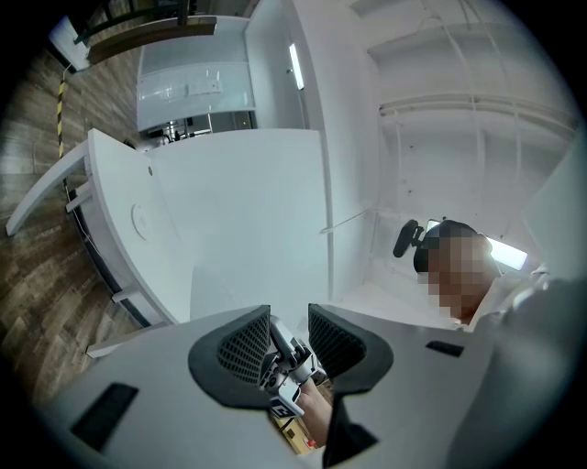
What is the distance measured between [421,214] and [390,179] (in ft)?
2.311

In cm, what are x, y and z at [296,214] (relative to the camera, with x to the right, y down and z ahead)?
(3.6, -19.5, 130.8)

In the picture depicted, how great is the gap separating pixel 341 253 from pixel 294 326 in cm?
127.9

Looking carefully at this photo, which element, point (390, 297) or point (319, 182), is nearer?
point (319, 182)

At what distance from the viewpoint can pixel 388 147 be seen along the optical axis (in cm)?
160.2

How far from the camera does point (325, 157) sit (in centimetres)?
126.7

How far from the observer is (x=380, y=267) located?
7.322 feet

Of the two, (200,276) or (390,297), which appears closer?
(200,276)

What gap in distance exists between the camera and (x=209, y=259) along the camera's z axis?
0.991 metres

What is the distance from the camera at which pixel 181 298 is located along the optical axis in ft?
1.778

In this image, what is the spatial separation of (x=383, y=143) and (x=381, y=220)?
3.922ft

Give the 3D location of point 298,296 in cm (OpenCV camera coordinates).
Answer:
(7.0, 77.4, 166.1)

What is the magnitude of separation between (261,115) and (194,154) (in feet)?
8.202

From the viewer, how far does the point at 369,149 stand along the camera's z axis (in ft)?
5.098

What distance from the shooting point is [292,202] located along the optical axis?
1.246 m

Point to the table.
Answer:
(239, 230)

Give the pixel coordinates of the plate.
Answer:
(140,221)

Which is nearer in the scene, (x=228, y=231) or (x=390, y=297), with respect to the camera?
(x=228, y=231)

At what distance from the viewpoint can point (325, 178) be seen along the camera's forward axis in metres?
1.365
